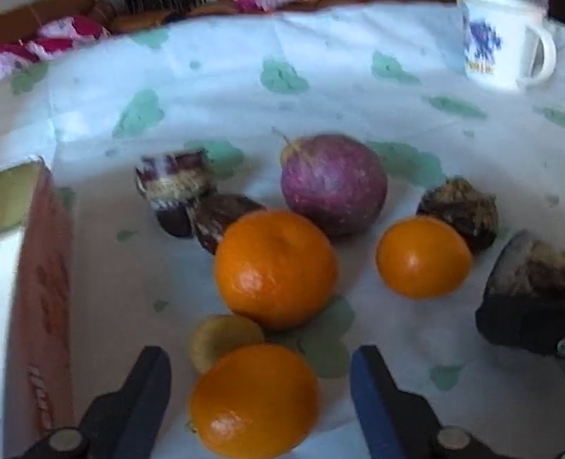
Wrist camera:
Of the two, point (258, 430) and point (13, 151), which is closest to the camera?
point (258, 430)
